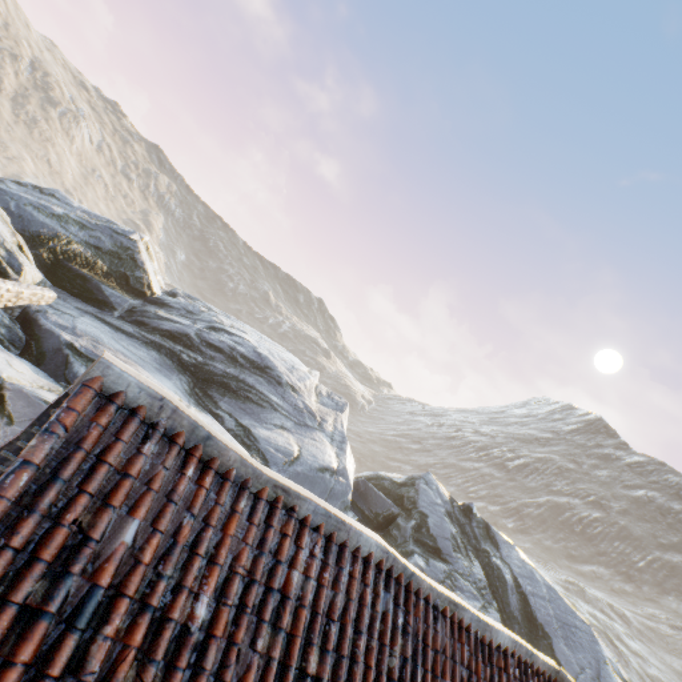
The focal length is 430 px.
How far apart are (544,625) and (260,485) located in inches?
808

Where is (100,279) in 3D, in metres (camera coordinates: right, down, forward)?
(-11.32, -2.92, 20.41)

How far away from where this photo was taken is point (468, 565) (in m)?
19.5

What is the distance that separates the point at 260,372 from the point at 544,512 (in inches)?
3038

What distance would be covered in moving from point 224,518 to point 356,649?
1.77 m

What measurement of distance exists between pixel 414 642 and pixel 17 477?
409cm

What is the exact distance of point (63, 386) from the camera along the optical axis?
1283 cm

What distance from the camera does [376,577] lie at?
449 cm

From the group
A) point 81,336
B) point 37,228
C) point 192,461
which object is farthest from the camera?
point 37,228

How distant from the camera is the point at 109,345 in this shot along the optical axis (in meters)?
16.0

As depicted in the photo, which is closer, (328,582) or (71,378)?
(328,582)

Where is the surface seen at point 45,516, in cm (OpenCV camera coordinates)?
(-180, 107, 268)

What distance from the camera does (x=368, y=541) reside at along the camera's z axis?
4.51 metres

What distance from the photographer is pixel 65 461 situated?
283 cm

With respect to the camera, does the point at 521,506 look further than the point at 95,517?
Yes

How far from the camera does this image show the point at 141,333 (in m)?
18.9

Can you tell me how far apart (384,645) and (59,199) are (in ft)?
83.0

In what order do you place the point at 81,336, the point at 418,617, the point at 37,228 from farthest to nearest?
the point at 37,228
the point at 81,336
the point at 418,617

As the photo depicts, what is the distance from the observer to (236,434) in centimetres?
1712

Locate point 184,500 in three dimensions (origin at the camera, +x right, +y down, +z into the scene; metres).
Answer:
(-1.21, 1.23, 3.37)

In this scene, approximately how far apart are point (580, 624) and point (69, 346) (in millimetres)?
23975

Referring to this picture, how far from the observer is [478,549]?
21175mm

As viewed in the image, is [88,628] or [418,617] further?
[418,617]
